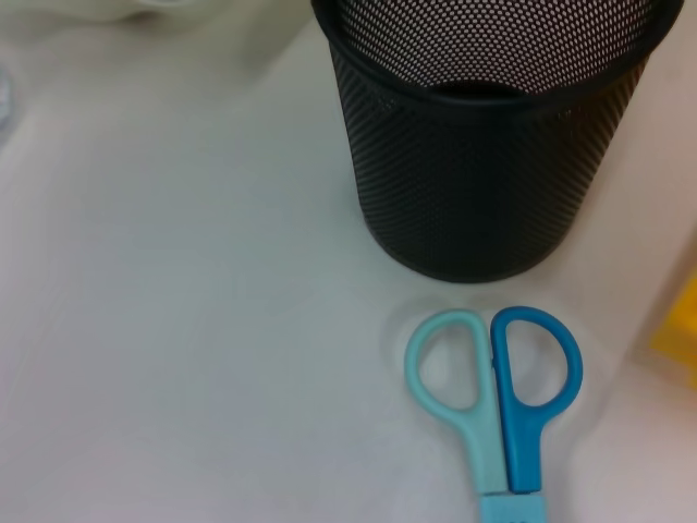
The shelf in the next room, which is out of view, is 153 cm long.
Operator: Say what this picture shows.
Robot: A black mesh container and a pair of blue and teal scissors sit on a pale surface, with parts of other objects at the edges.
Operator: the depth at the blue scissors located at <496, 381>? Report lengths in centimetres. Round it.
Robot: about 21 centimetres
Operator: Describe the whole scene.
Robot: A pale, mostly bare surface holds a round black mesh container near the top and a pair of scissors with one teal and one blue handle below it. Part of something yellow shows at the right edge. A whitish object is partly visible at the top left, and the edge of something else shows at the left.
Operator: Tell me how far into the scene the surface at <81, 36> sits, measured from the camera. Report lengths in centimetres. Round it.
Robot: about 29 centimetres
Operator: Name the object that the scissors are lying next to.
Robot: The scissors are lying next to a black mesh container.
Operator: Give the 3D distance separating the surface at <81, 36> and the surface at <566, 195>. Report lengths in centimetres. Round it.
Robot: about 22 centimetres
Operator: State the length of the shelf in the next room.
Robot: The shelf in the next room is 153 cm long.
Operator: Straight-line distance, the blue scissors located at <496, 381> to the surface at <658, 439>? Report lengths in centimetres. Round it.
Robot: about 5 centimetres
